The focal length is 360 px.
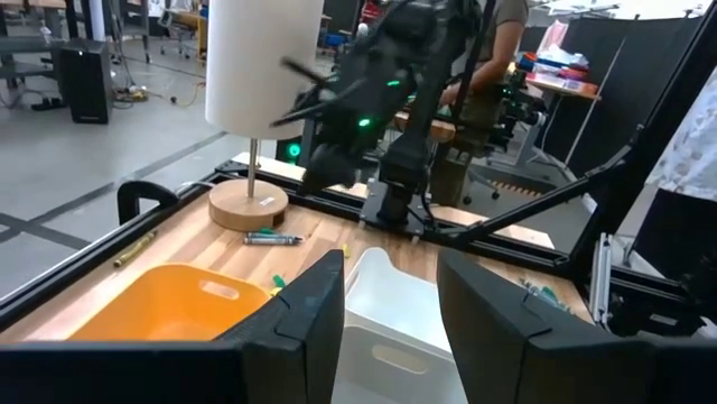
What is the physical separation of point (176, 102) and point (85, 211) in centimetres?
232.6

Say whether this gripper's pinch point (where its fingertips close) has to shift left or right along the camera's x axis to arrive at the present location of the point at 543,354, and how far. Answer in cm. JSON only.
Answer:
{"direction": "right", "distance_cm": 1.8}

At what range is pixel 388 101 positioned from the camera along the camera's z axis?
0.394 metres

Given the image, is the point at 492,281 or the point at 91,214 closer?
the point at 492,281

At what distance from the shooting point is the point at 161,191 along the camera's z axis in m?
0.606

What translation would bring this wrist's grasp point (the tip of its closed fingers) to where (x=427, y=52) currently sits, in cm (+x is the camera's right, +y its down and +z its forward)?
(6.5, -19.0, 29.6)

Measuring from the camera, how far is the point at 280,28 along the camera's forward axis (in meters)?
0.488

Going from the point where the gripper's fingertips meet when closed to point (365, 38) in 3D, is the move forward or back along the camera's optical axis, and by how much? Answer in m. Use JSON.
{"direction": "forward", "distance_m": 0.255}

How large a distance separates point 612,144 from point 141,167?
389.5cm

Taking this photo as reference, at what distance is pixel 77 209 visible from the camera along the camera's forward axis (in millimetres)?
1993

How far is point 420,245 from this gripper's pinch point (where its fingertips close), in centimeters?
60.0

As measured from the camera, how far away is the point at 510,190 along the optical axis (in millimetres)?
3359

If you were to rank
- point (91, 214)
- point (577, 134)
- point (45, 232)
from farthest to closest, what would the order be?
point (577, 134), point (91, 214), point (45, 232)

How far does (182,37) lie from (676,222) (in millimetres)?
6671

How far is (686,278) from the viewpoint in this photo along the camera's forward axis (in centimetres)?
71.2

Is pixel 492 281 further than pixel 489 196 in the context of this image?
No

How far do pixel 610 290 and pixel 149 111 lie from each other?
4023 millimetres

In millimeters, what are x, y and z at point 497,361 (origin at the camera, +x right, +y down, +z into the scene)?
(26, 30, 70)

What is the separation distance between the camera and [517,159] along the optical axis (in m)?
3.725

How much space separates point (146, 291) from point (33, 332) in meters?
0.127

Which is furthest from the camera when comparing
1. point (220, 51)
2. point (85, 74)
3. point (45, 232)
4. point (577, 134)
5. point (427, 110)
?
point (577, 134)

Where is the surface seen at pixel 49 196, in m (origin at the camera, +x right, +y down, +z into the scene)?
(-1.774, -0.045, 2.047)

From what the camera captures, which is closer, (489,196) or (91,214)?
(91,214)

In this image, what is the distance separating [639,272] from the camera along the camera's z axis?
0.725 metres

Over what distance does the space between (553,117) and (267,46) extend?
166.61 inches

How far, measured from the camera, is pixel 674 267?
2.219 metres

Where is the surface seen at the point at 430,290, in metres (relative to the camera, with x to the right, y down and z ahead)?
(0.093, 0.113, 0.483)
